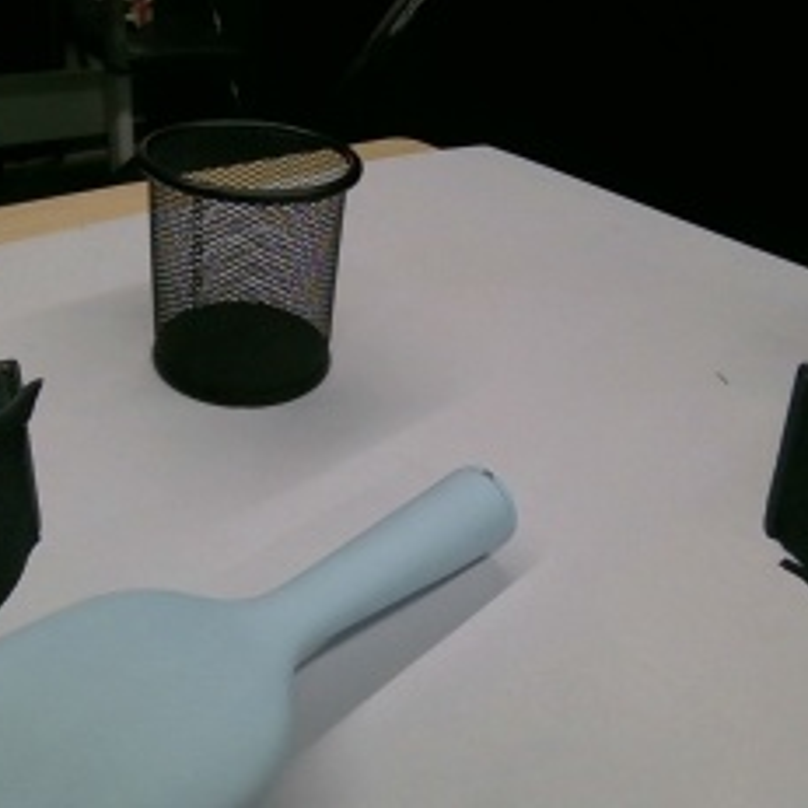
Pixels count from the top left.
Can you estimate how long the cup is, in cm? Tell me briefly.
I'd guess 12.7 cm.
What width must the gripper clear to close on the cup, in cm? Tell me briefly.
It measures about 7.6 cm.
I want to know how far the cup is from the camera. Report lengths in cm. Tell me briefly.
The depth is 31.2 cm.
